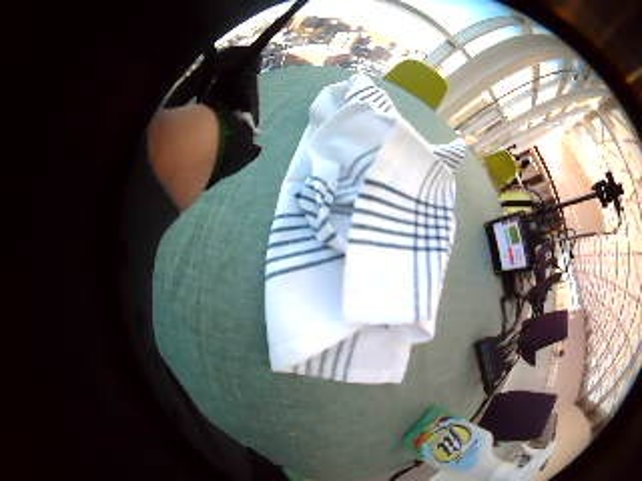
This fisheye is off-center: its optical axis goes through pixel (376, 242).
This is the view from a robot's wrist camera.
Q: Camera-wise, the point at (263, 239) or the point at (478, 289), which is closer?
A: I'd say the point at (263, 239).
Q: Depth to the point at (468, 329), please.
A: 22.3 centimeters.
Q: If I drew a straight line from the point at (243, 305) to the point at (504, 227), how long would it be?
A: 46.4 centimeters
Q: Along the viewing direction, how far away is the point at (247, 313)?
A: Depth: 10.4 centimeters.
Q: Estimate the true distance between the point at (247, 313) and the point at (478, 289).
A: Roughly 34.6 centimeters in a straight line.
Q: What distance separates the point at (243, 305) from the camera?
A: Depth: 10.5 centimeters.
